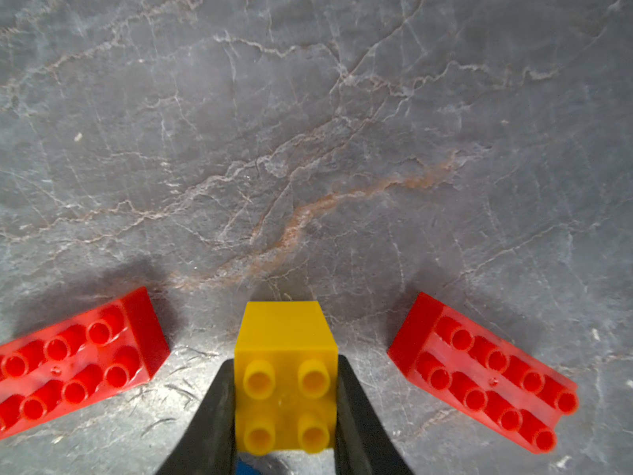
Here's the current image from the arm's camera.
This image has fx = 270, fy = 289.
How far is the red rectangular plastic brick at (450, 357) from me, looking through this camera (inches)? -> 4.1
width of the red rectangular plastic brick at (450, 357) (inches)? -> 1.2
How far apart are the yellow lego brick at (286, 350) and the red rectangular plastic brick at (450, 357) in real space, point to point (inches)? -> 2.8
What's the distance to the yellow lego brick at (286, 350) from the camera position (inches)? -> 3.2
